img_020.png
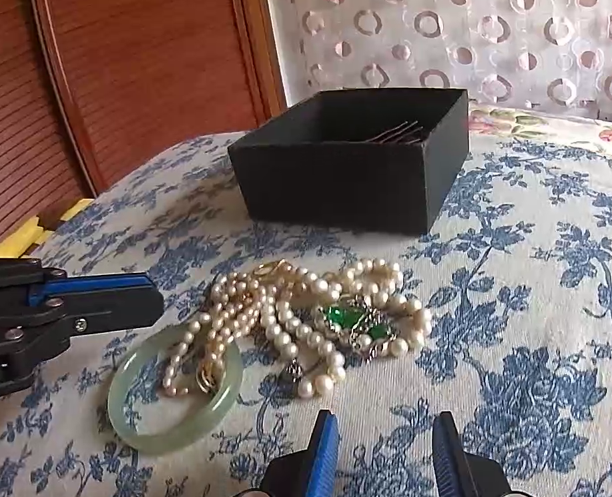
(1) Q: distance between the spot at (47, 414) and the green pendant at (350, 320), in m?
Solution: approx. 0.178m
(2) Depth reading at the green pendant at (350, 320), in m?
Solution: approx. 0.177m
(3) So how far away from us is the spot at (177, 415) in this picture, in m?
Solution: approx. 0.165m
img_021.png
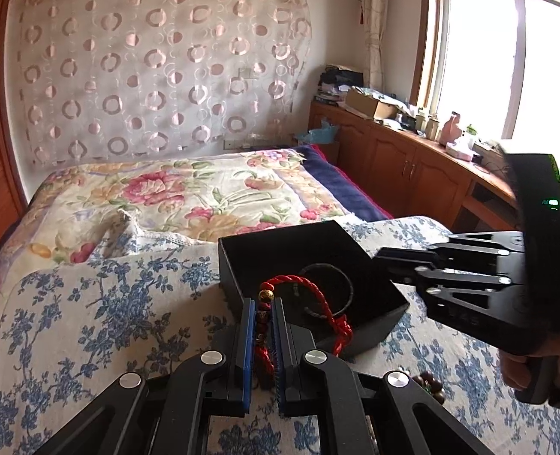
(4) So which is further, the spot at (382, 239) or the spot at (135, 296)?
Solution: the spot at (382, 239)
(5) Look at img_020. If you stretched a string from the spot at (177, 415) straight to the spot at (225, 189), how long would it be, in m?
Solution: approx. 0.225m
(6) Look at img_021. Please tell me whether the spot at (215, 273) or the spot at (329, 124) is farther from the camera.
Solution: the spot at (329, 124)
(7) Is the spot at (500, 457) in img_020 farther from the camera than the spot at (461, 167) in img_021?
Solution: no
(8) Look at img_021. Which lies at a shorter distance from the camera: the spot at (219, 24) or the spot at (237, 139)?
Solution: the spot at (219, 24)
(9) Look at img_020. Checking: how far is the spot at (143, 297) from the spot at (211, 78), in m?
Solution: approx. 1.225m
